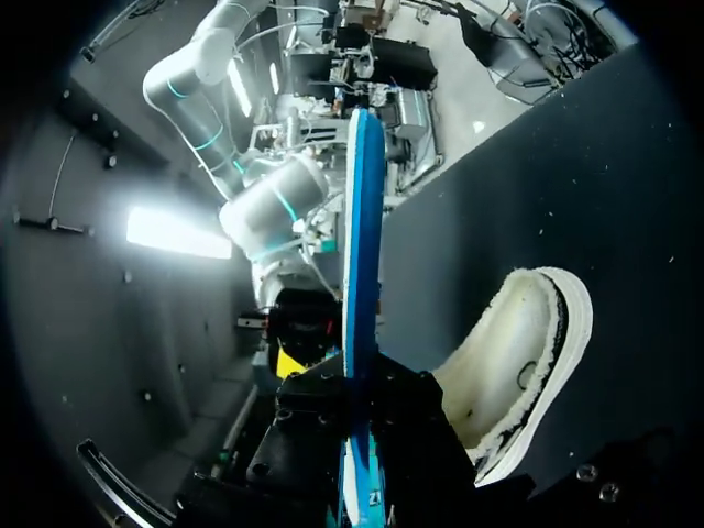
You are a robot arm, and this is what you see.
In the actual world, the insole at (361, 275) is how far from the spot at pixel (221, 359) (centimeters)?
487cm

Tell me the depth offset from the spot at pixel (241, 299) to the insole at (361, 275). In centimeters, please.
-474cm

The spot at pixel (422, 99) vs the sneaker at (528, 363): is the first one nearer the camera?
no

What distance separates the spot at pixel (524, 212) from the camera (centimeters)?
16cm

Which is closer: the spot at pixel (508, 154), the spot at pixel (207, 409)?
the spot at pixel (508, 154)

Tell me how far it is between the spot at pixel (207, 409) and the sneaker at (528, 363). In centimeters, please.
461cm

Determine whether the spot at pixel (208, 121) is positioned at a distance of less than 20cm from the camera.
no

